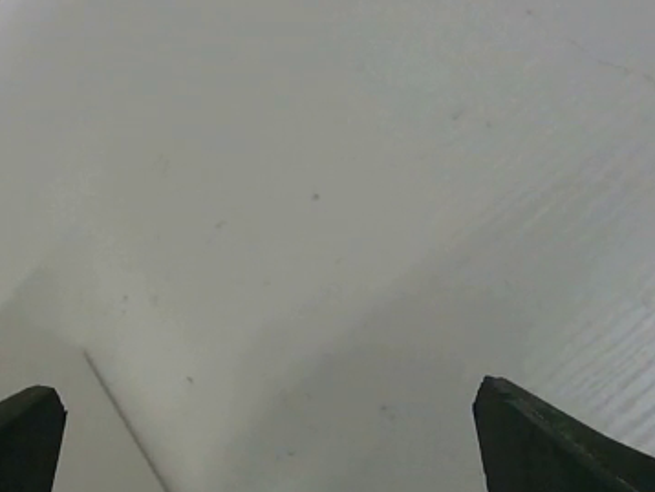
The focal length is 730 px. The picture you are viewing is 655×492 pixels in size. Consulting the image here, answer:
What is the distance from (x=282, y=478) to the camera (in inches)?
9.63

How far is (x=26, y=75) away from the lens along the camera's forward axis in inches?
16.98

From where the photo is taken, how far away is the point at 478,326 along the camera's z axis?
0.229m

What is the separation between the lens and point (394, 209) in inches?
10.28

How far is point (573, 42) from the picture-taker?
249 millimetres

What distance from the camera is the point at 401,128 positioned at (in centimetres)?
27.2

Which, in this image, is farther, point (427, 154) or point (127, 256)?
point (127, 256)

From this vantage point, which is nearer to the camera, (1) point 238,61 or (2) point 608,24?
(2) point 608,24

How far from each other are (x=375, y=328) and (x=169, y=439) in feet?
0.316

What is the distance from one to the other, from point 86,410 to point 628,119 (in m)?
0.213

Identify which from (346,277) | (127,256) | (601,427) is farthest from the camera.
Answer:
(127,256)

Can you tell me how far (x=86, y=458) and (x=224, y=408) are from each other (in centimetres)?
5.5

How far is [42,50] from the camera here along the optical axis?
0.432m

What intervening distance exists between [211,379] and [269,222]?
0.217 feet

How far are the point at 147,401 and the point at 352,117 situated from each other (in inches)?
5.52

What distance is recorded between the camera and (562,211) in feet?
0.752

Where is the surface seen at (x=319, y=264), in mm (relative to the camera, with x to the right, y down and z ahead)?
(-3, 7, 269)

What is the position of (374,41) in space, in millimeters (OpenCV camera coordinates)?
(18, -81, 295)

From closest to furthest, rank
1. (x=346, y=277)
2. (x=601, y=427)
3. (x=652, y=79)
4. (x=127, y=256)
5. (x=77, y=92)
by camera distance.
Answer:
(x=601, y=427) < (x=652, y=79) < (x=346, y=277) < (x=127, y=256) < (x=77, y=92)

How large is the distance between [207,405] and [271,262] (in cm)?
6.0

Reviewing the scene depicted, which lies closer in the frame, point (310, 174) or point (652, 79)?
point (652, 79)

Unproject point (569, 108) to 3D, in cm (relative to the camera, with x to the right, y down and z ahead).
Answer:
(7.8, -4.4, 24.0)

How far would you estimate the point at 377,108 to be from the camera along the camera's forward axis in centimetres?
28.1
